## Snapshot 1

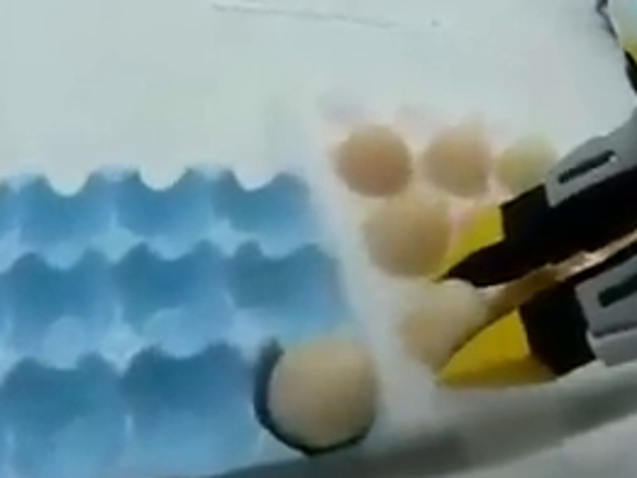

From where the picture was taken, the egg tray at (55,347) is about 18 cm away.
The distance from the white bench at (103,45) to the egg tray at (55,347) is 28 cm.
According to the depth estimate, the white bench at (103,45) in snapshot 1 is 36 cm from the camera.
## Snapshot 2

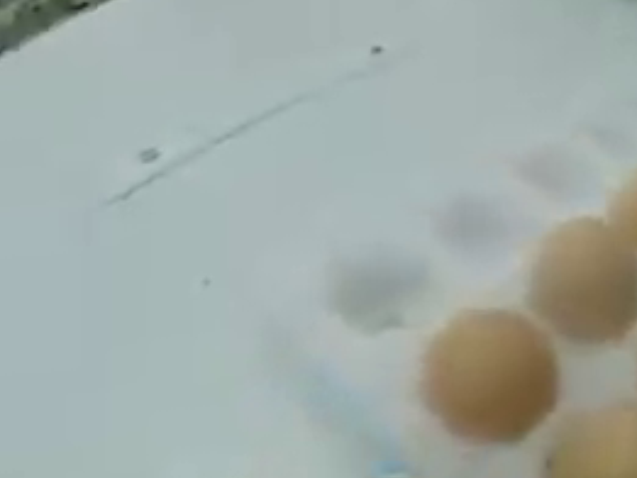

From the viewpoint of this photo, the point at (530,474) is 13 cm away.
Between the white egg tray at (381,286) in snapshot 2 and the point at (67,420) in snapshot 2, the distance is 15 cm.
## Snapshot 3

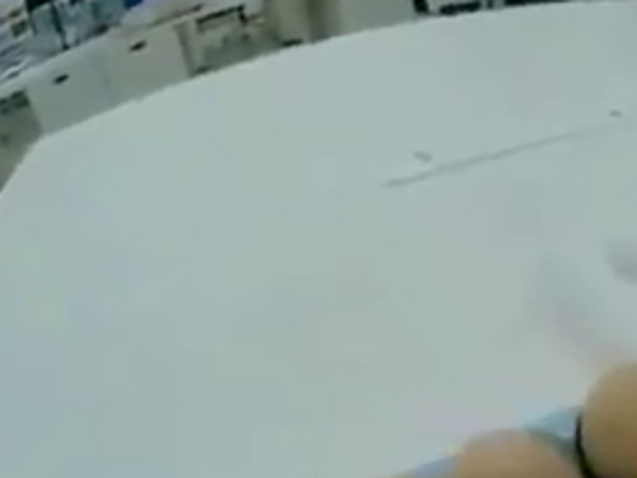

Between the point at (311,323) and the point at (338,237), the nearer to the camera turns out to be the point at (311,323).
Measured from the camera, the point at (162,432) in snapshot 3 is 23 cm away.
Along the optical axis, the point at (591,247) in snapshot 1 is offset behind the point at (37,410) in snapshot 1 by 4 cm.
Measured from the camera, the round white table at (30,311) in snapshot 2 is 26 cm away.
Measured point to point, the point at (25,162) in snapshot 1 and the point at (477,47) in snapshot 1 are 45 cm apart.
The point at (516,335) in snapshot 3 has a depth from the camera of 23 cm.
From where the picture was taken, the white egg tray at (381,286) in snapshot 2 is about 19 cm away.
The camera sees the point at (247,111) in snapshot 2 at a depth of 37 cm.
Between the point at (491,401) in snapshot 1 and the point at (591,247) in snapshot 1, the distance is 8 cm.
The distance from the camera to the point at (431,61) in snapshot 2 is 39 cm.
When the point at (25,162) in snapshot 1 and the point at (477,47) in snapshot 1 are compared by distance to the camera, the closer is the point at (25,162) in snapshot 1.
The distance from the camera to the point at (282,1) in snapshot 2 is 56 cm.
